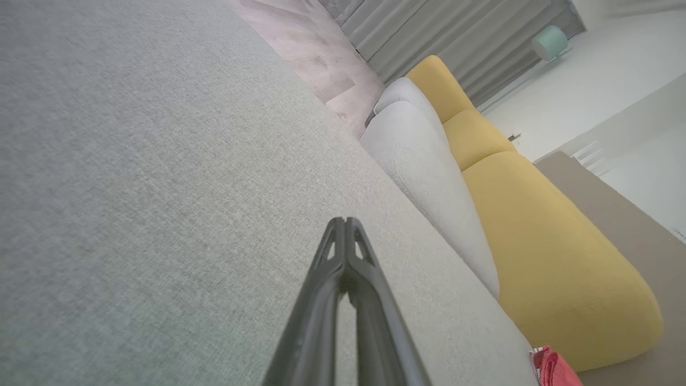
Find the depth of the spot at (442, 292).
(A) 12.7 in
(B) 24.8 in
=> A
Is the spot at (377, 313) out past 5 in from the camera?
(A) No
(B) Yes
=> A
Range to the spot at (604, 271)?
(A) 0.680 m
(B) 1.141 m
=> A
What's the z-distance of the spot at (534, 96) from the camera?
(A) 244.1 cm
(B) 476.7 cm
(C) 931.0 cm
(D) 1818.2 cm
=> A
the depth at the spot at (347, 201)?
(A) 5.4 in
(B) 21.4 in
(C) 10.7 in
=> C
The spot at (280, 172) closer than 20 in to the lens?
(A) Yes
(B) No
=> A
